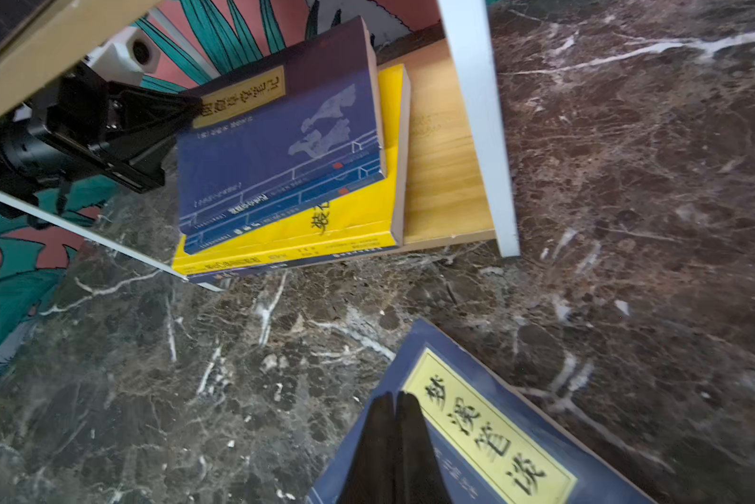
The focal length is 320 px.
Would pushing the yellow label @ (486, 432) toward the yellow book @ (358, 210) send it rightward in this image?
no
If a person described the top navy book @ (285, 142) as being to the left of the yellow label @ (486, 432) here, did they make an error?
no
Trimming the image upward from its lower edge, which of the yellow label @ (486, 432) or the top navy book @ (285, 142) is the last to be trimmed off?
the top navy book
